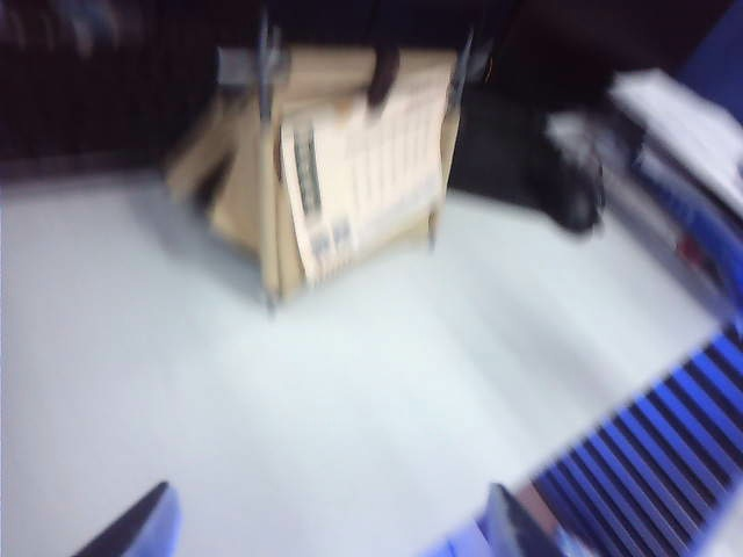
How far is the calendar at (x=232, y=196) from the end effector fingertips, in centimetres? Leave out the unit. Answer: 25.6
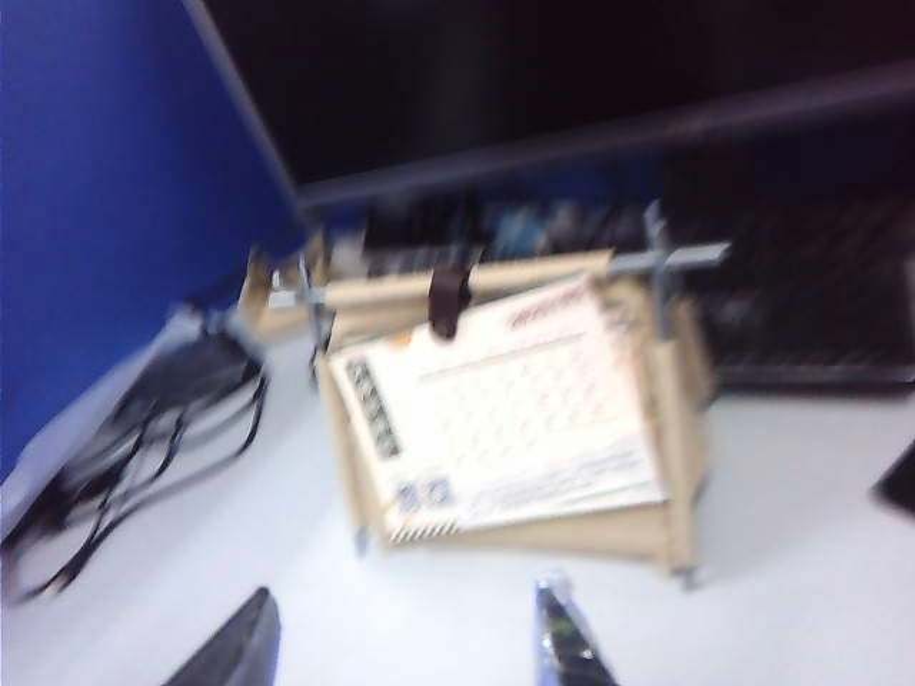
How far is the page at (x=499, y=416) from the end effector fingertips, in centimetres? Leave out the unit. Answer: 23.5
